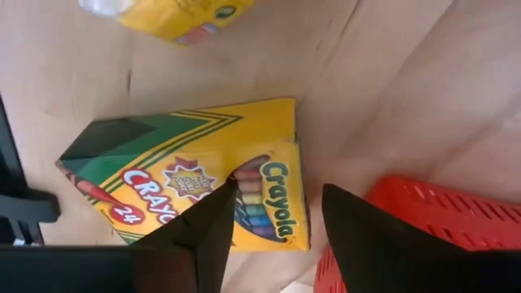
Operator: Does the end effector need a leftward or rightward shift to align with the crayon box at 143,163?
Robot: Pretty sure it's left.
